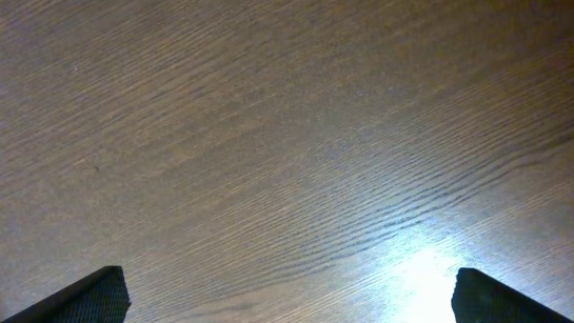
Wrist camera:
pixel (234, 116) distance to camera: 261 millimeters.
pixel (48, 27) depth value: 241 millimeters.
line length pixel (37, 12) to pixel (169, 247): 198 millimeters.
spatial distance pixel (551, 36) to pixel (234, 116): 256 millimeters.
